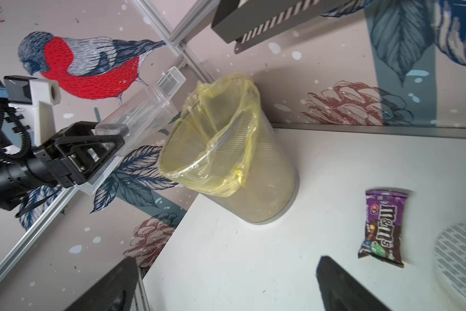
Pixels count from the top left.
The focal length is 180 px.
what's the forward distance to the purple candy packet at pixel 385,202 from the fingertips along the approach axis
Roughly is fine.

Close to 8in.

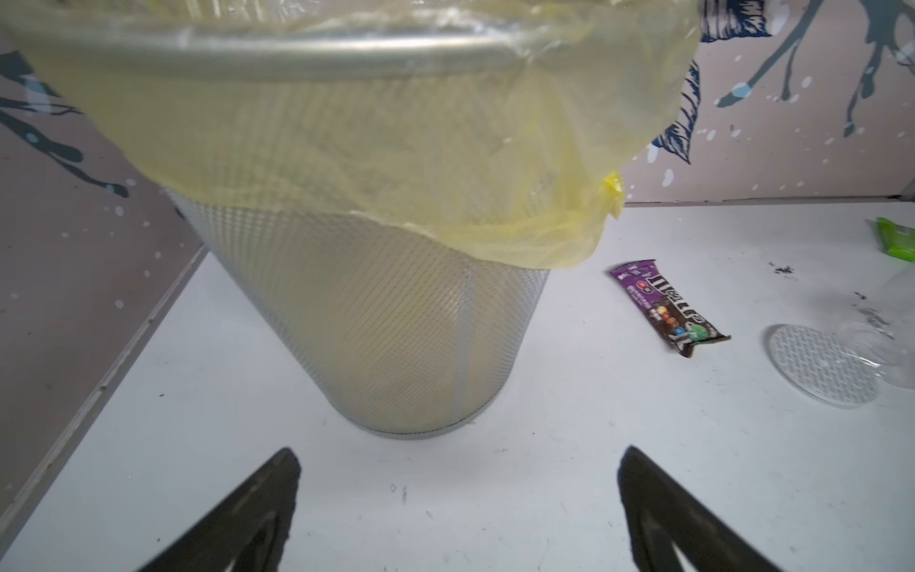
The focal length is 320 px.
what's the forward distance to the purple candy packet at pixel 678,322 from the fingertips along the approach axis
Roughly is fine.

Close to 9in.

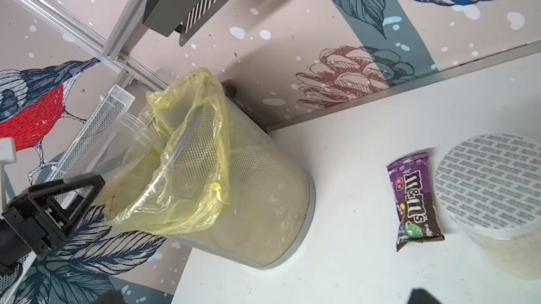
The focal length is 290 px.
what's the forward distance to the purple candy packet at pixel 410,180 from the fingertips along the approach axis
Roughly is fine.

Close to 11in.

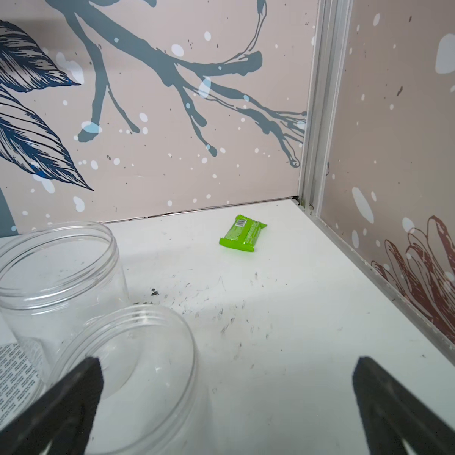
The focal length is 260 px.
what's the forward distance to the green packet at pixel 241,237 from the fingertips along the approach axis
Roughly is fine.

Close to 11in.

